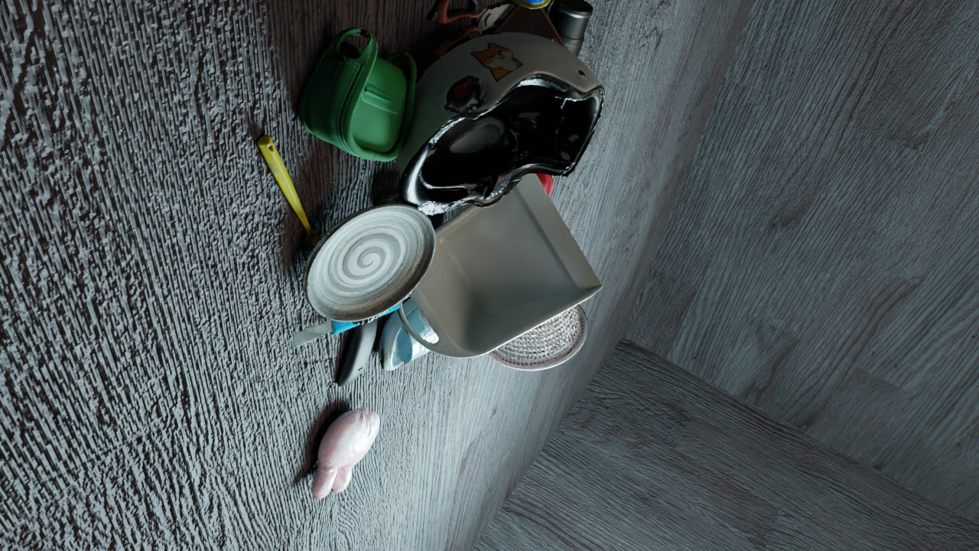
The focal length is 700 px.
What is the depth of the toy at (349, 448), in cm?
112.4
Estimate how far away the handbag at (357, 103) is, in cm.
72.5
